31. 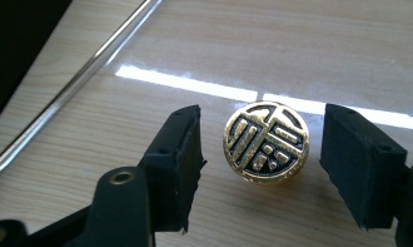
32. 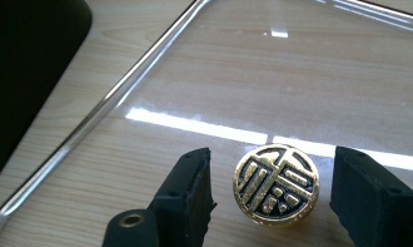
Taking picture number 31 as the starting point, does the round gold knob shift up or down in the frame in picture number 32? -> down
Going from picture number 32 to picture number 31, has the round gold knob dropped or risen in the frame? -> risen
